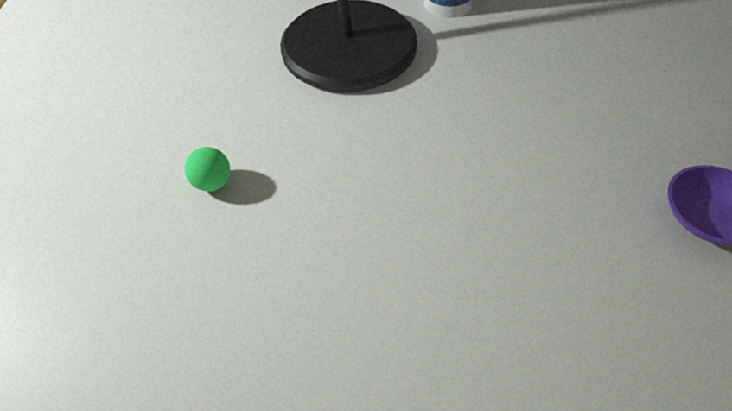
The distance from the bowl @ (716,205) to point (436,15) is 364 millimetres.
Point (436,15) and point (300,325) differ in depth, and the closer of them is point (300,325).
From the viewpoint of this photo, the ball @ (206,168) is 481 millimetres away.
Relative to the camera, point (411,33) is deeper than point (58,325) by 179 millimetres.
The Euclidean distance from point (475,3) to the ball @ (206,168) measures 395 millimetres.
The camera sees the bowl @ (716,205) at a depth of 477 millimetres.
